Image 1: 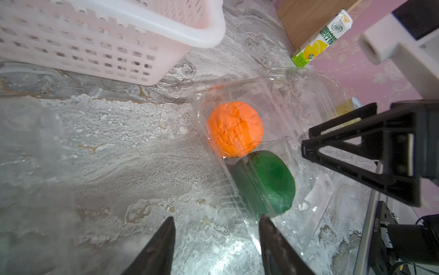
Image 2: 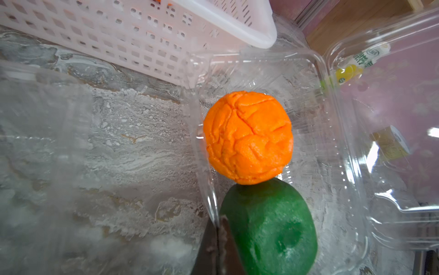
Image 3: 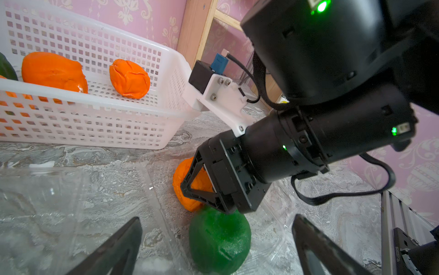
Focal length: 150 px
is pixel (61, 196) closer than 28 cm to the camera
yes
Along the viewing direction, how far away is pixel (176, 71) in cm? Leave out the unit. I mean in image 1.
22.5
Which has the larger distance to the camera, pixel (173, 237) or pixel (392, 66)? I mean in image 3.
pixel (173, 237)
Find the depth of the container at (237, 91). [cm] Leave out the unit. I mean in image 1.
28.0
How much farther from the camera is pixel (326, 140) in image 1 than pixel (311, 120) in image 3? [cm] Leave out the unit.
3.9
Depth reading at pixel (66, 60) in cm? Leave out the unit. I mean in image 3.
23.8
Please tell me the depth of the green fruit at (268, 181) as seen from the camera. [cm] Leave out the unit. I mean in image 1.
15.8
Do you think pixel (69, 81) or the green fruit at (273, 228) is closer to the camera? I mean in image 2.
green fruit at (273, 228)
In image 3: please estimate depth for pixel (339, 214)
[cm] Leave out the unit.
34.8
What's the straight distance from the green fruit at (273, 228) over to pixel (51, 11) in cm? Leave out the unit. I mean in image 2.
20.6
